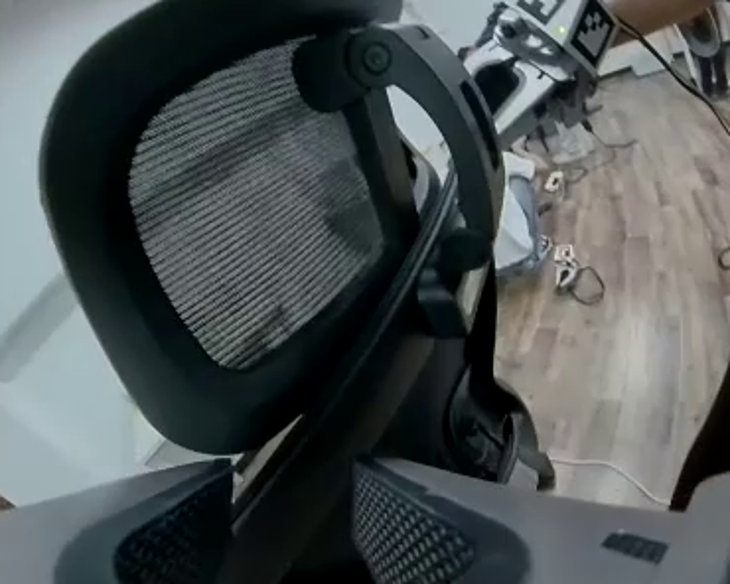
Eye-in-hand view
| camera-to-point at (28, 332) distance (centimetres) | 84.5 |
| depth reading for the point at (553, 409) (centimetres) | 100.7 |
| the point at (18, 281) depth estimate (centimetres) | 74.4 |
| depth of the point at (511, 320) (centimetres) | 139.8 |
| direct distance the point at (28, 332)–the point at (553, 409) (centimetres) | 229.4 |
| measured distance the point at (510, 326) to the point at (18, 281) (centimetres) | 224.5 |
